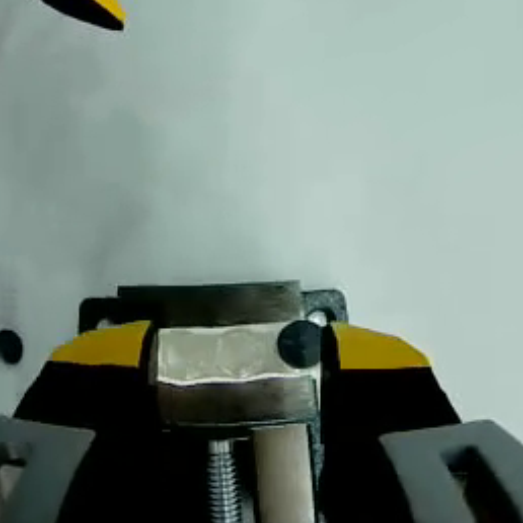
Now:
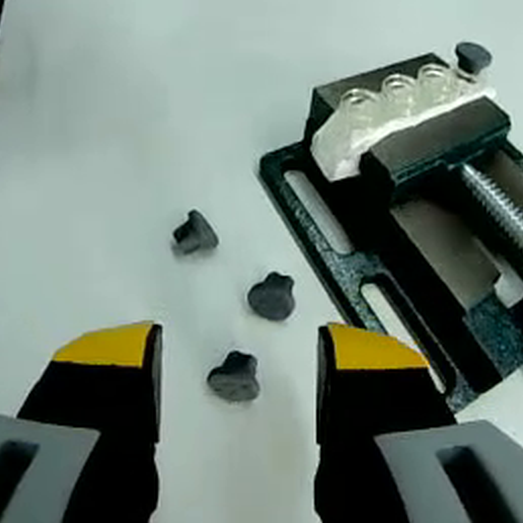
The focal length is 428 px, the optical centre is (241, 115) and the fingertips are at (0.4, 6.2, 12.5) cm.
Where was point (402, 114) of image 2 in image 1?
[196, 365]
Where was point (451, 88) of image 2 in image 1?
[266, 360]
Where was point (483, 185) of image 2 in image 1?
[222, 469]
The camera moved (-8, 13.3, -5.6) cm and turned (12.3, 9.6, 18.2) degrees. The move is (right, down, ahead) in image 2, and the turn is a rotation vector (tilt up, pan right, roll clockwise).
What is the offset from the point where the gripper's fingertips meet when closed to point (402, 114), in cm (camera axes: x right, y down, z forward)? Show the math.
In image 1: (196, 365)
Lens distortion: too large to triangulate
Depth by eye: about 17.0 cm
Right of the camera: about 6.7 cm
Down from the camera: about 0.0 cm
From the fingertips = (right, down, depth) - fingertips = (6.7, 0.0, 17.0) - (0.4, 6.2, 12.5) = (6.3, -6.2, 4.5) cm
Is that point where the fingertips would close? no
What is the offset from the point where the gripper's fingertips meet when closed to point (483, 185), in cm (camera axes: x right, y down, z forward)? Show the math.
In image 1: (222, 469)
Lens distortion: too large to triangulate
Depth by eye: about 15.4 cm
Right of the camera: about 9.9 cm
Down from the camera: about 2.9 cm
From the fingertips = (right, down, depth) - fingertips = (9.9, 2.9, 15.4) - (0.4, 6.2, 12.5) = (9.5, -3.3, 2.9) cm
Is that point where the fingertips would close? no
